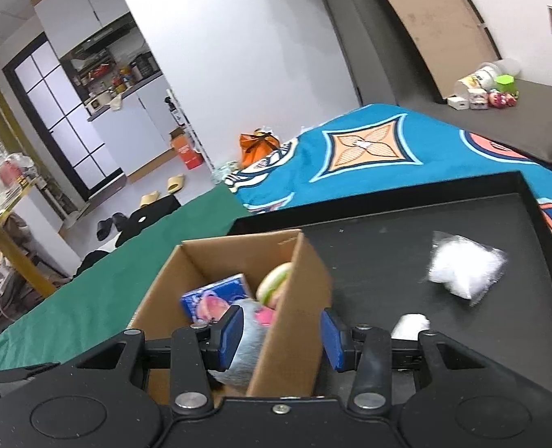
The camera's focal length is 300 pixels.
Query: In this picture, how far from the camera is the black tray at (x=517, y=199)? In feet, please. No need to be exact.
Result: 1
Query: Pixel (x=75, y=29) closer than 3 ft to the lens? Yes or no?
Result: no
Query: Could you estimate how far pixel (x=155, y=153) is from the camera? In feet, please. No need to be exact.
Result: 8
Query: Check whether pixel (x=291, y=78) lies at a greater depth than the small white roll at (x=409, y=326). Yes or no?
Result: yes
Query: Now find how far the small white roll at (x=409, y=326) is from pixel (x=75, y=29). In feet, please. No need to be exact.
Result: 10
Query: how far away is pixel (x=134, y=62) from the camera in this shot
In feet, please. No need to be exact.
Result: 7
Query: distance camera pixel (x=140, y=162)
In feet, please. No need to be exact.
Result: 8
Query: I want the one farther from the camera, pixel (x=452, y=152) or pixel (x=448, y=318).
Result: pixel (x=452, y=152)
